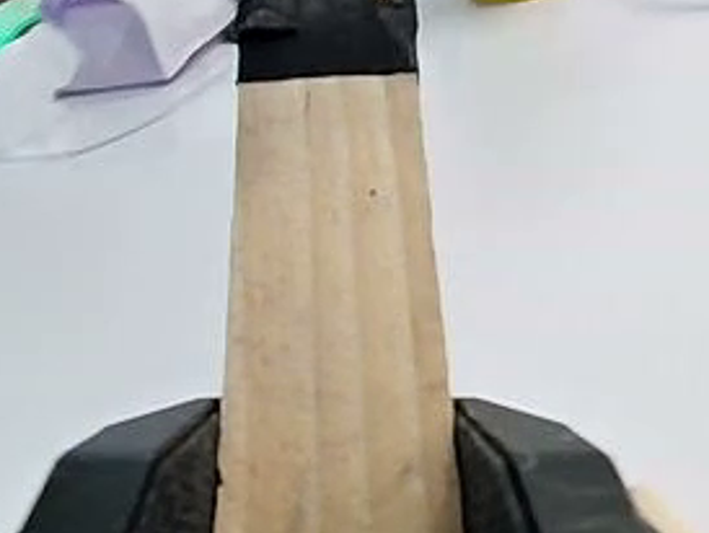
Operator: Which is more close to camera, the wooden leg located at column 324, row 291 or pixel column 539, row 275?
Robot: the wooden leg located at column 324, row 291
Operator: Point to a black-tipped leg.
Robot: column 324, row 208
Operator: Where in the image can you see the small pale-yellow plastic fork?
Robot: can't see any small pale-yellow plastic fork
